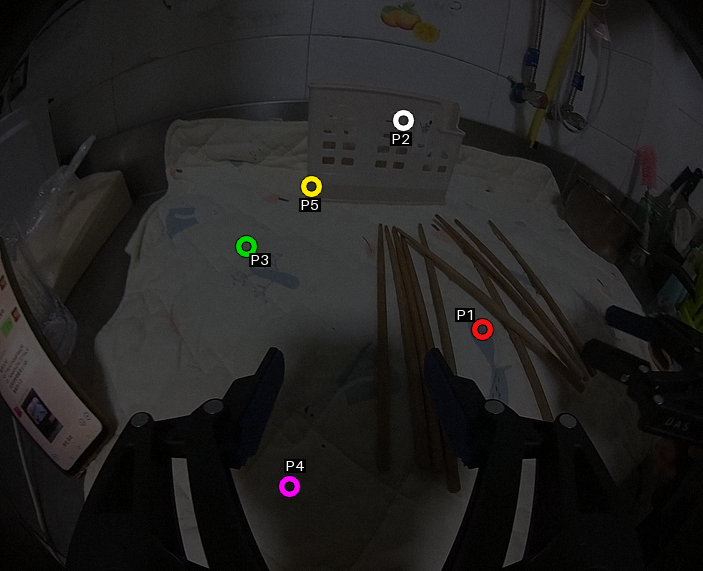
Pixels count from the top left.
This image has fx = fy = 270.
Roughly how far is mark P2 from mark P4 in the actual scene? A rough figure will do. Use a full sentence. The vector from mark P2 to mark P4 has a length of 13 in.
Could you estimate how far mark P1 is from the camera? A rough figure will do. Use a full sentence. Relative to the camera, mark P1 sits at a depth of 8 in.
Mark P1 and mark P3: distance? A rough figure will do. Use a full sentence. The vector from mark P1 to mark P3 has a length of 9 in.
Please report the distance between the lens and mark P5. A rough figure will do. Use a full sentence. Seen from the camera, mark P5 lies at a depth of 12 in.
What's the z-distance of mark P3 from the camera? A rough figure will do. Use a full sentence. Mark P3 sits 10 in from the camera.
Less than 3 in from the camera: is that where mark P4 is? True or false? False.
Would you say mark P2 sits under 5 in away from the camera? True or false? False.
